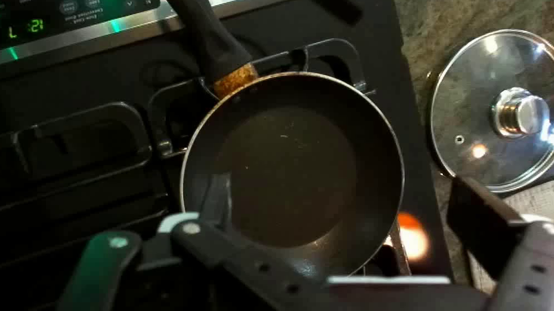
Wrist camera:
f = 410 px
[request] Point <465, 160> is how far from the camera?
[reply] about 0.500 m
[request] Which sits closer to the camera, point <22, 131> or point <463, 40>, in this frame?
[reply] point <22, 131>
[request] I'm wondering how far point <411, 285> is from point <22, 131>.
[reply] about 0.357 m
